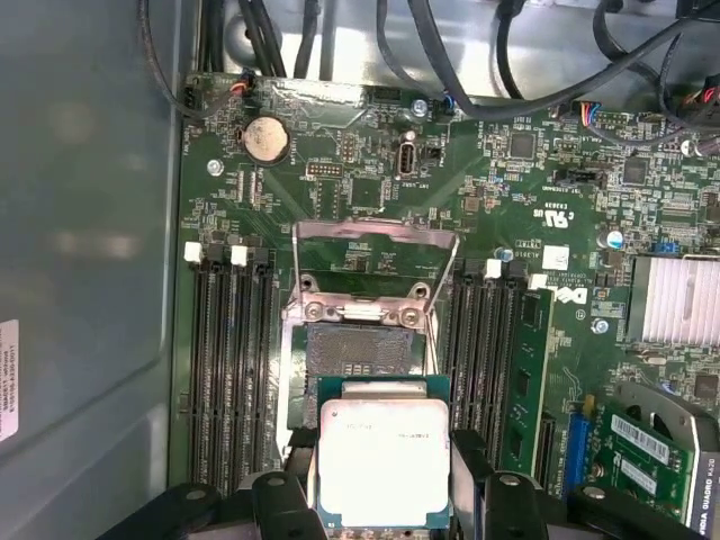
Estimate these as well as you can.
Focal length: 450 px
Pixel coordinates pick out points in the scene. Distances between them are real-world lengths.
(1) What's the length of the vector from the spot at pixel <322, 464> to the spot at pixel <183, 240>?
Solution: 5.1 inches
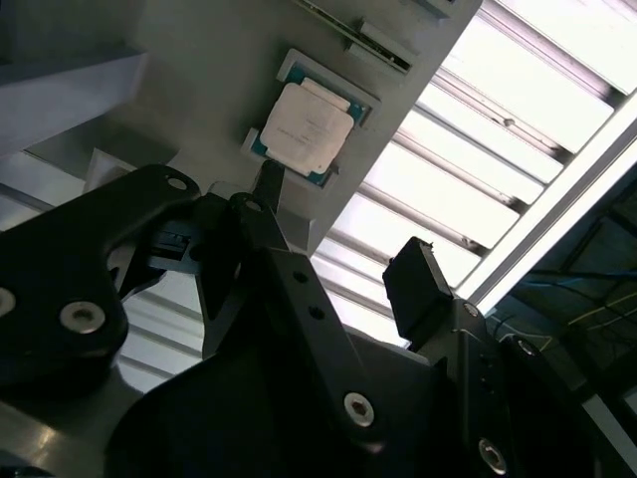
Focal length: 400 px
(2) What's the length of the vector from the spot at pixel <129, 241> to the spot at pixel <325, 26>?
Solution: 6.8 inches
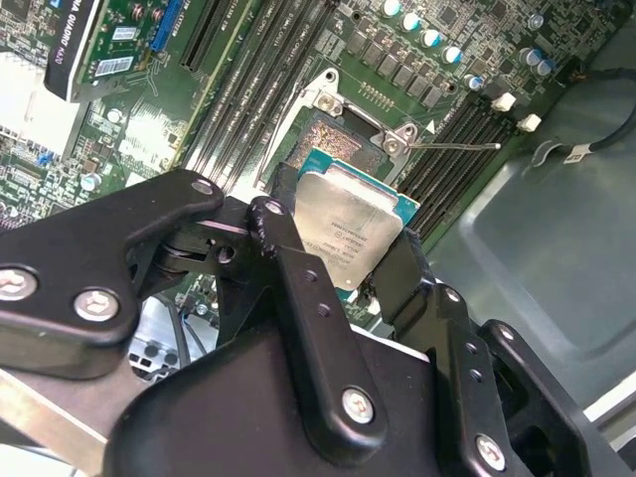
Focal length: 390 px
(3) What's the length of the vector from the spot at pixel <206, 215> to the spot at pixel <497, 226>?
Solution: 7.5 inches
